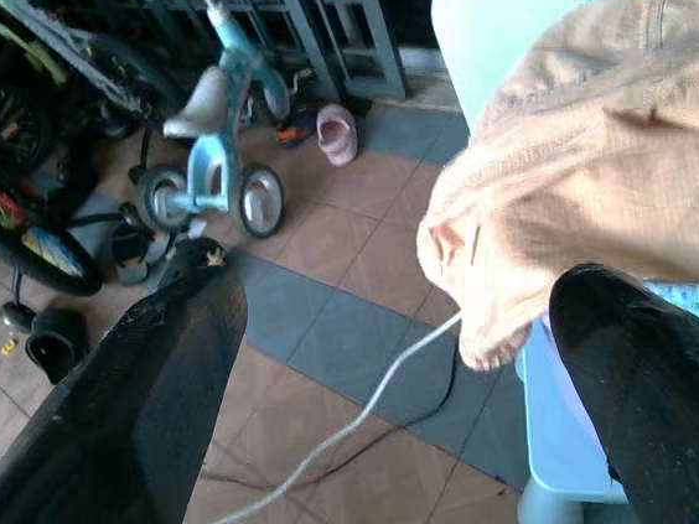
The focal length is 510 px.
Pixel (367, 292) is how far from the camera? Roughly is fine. 96 cm
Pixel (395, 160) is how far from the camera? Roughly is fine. 109 cm
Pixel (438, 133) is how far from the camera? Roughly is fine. 109 cm
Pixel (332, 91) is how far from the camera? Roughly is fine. 121 cm
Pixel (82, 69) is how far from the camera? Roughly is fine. 132 cm
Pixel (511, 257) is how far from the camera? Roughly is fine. 26 cm
